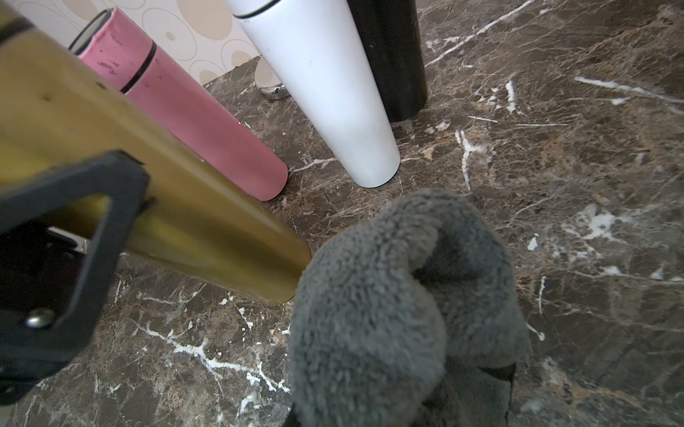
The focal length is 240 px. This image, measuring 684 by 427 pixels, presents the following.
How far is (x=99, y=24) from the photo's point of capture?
0.17m

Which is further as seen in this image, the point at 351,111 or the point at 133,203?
the point at 351,111

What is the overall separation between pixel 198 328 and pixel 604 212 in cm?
44.8

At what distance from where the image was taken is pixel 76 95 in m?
0.09

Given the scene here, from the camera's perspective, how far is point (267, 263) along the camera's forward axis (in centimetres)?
17.8

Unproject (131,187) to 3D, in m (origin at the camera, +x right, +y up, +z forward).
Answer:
(-0.084, 0.009, 0.096)

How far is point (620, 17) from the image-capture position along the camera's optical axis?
9.36 inches

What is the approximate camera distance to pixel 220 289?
0.33m

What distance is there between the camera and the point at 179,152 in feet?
0.41

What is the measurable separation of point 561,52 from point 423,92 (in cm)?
14.0

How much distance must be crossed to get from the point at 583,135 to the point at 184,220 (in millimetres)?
322

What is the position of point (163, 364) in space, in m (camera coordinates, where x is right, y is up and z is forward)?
(-0.242, -0.194, 0.325)

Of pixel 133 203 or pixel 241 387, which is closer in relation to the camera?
pixel 133 203

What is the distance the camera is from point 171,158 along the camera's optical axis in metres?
0.12

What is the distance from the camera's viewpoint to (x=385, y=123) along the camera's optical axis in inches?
8.94

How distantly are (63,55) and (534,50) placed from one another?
1.250 ft

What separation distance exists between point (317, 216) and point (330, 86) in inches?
6.57

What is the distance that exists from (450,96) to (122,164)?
0.31 m

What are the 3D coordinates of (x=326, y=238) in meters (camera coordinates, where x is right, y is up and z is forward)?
(-0.017, -0.030, 0.289)

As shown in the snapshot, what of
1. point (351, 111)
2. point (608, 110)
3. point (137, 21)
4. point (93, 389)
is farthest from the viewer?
point (137, 21)

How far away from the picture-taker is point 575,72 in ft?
0.78

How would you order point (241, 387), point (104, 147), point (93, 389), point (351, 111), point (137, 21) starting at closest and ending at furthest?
1. point (104, 147)
2. point (351, 111)
3. point (241, 387)
4. point (93, 389)
5. point (137, 21)

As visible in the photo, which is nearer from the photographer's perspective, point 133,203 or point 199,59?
point 133,203
